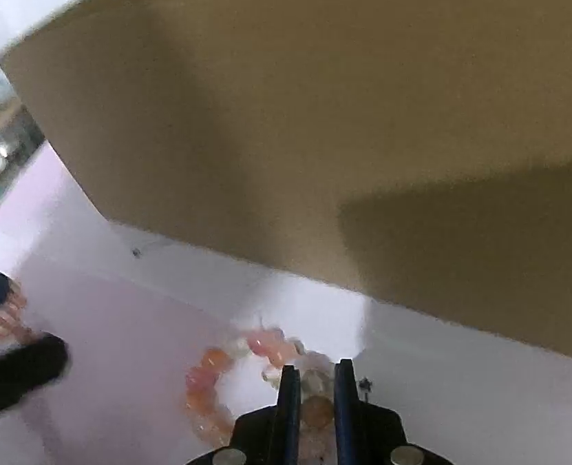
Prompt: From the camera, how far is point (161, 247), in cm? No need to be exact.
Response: 19

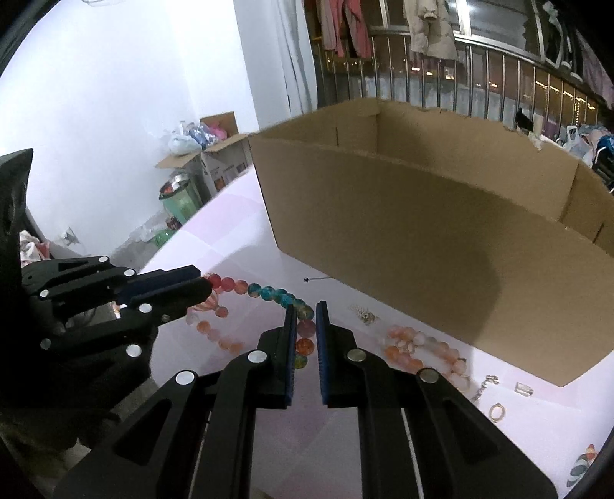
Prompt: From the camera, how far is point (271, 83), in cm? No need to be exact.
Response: 106

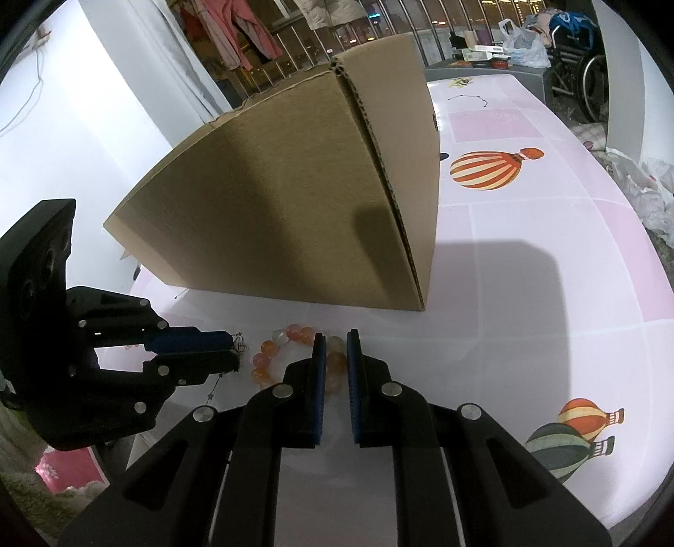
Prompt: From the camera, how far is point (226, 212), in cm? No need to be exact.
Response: 10

